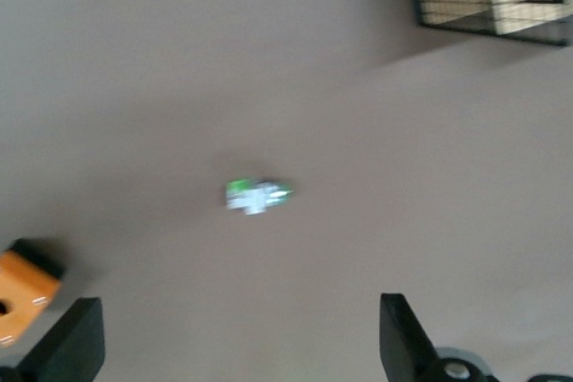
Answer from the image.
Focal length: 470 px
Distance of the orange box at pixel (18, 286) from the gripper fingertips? 44 centimetres
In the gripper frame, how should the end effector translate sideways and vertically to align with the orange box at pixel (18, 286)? left 27 centimetres, down 14 centimetres
